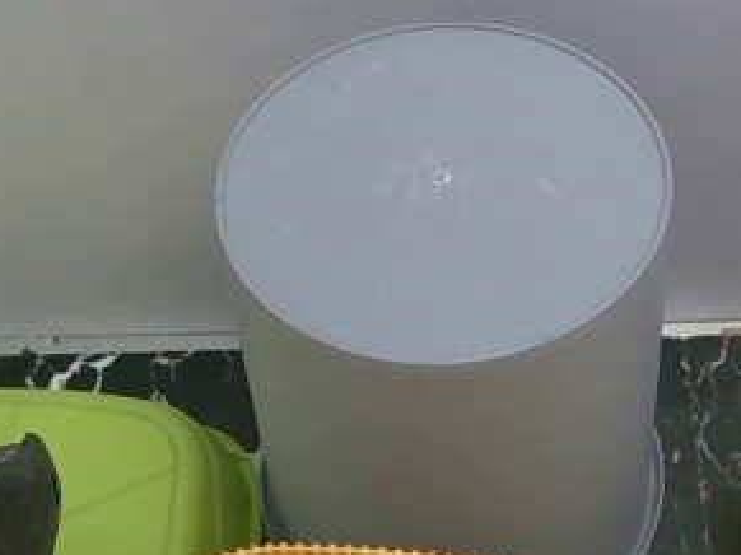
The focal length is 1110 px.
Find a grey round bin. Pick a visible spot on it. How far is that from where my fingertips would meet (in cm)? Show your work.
Where the fingertips would meet: at (378, 470), depth: about 14.9 cm
Grey round bin: at (446, 161), depth: about 47.2 cm
Forward = object depth - fingertip depth = 47.2 - 14.9 = 32.3 cm
Right of the fingertips: about 2.5 cm
Down from the fingertips: about -9.1 cm
Distance = sqrt(forward^2 + right^2 + down^2) = sqrt(32.3^2 + 2.5^2 + (-9.1)^2) = 33.7 cm
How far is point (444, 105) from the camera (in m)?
0.490
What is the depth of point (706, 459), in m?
0.680
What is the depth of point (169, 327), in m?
0.774
